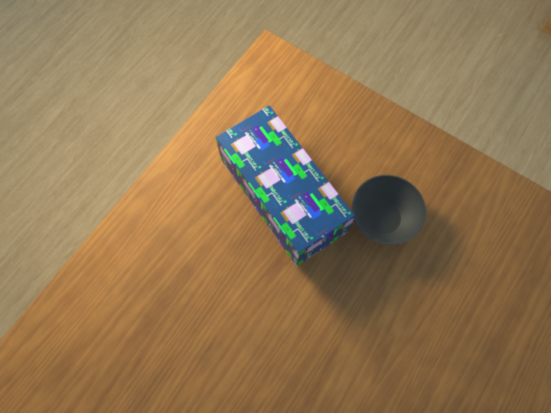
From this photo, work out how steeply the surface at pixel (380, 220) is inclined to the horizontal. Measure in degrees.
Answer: 0°
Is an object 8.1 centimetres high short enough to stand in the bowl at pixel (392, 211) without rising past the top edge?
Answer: No
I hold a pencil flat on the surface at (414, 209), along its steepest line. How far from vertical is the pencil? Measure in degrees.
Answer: 36°
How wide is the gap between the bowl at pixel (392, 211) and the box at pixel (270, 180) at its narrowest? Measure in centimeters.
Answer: 0.6 centimetres
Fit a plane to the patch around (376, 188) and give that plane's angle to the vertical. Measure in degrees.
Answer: 37°
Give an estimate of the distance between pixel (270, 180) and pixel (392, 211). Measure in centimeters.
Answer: 20.6 centimetres
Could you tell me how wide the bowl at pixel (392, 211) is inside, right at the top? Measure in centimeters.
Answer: 10.6 centimetres
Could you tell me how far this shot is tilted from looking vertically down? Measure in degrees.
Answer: 20°
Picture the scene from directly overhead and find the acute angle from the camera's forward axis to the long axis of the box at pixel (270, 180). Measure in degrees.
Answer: 34°
